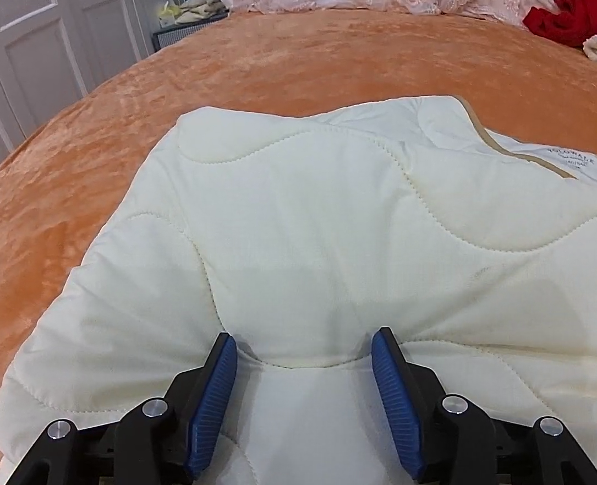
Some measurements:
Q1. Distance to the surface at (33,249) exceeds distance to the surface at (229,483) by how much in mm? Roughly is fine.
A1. 117 millimetres

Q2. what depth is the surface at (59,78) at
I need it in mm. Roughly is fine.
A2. 937 millimetres

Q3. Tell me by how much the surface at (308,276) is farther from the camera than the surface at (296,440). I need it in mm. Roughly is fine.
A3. 31 millimetres

